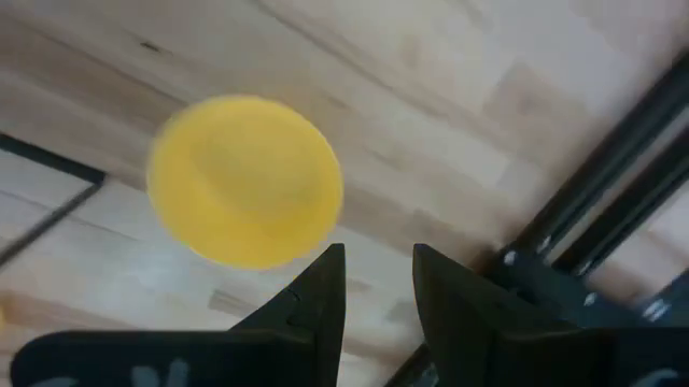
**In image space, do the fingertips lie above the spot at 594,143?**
No

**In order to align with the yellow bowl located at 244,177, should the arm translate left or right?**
Left

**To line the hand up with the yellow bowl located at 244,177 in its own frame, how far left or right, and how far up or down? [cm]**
8.6 centimeters to the left, 2.4 centimeters down

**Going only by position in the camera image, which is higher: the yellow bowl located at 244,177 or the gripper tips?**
The yellow bowl located at 244,177

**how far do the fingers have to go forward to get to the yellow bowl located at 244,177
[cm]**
Approximately 15.4 centimeters

